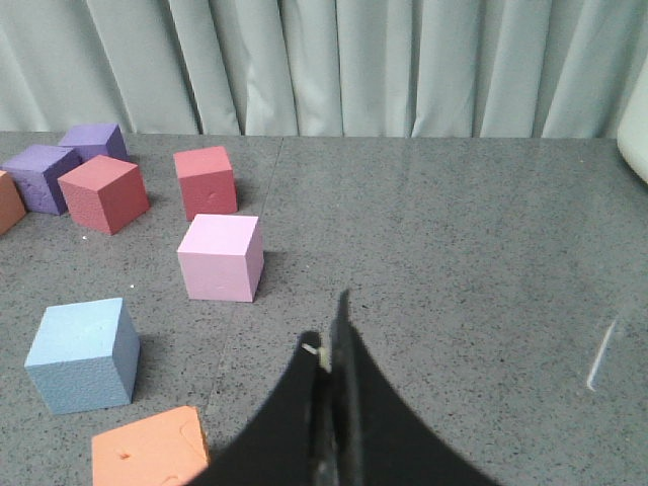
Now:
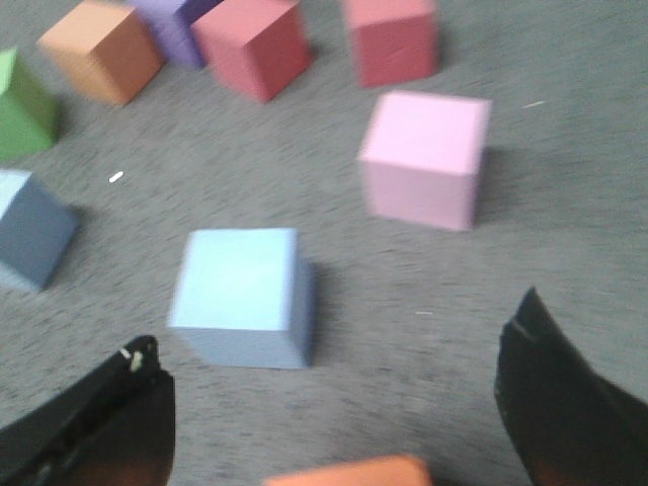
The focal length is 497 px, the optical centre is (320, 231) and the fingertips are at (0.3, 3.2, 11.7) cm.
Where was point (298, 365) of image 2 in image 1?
[125, 400]
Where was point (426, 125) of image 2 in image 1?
[222, 230]
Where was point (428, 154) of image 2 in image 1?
[222, 246]
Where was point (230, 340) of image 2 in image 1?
[71, 376]
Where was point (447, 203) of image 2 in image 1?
[237, 280]
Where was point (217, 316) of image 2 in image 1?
[62, 355]
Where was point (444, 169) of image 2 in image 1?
[234, 254]
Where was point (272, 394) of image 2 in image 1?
[103, 425]
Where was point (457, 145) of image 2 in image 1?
[240, 240]
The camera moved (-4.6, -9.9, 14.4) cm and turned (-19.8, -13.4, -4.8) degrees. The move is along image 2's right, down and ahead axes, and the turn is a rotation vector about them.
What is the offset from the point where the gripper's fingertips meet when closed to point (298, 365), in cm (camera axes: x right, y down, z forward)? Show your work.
In image 1: (125, 400)
Lens distortion: small
With the camera's turn undone = (125, 400) rotated by (19.8, 13.4, 4.8) degrees = (252, 207)
Shift in y = 207 - 365 = -158 px
Pixels from centre = 207 - 231 = -24 px
Depth = (focal length * move down - pixels from centre * move ahead) / shift = (497 * (-9.9) - (-24) * 14.4) / (-158) = (-4920.3 - (-345.6)) / (-158) = -4574.7 / (-158) = 29.0 cm
Right of the camera = (x - centre x) * depth / focal length = (298 - 320) * 29.0 / 497 = -1.3 cm
Down from the camera = (y - centre y) * depth / focal length = (365 - 231) * 29.0 / 497 = 7.8 cm
From the fingertips = (right, down, depth) - fingertips = (-1.3, 7.8, 29.0) - (0.3, 3.2, 11.7) = (-1.6, 4.6, 17.3) cm
If I closed now, would that point be between the fingertips? no
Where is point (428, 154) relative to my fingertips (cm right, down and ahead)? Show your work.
In image 1: (222, 246)
Lens distortion: small
With the camera's turn undone = (222, 246) rotated by (19.8, 13.4, 4.8) degrees = (345, 66)
Shift in y = 66 - 154 = -88 px
Pixels from centre = 66 - 231 = -165 px
Depth = (focal length * move down - pixels from centre * move ahead) / shift = (497 * (-9.9) - (-165) * 14.4) / (-88) = (-4920.3 - (-2376)) / (-88) = -2544.3 / (-88) = 28.9 cm
Right of the camera = (x - centre x) * depth / focal length = (428 - 320) * 28.9 / 497 = 6.3 cm
Down from the camera = (y - centre y) * depth / focal length = (154 - 231) * 28.9 / 497 = -4.5 cm
From the fingertips = (right, down, depth) - fingertips = (6.3, -4.5, 28.9) - (0.3, 3.2, 11.7) = (6.0, -7.7, 17.2) cm
If I closed now, would that point be between the fingertips? no
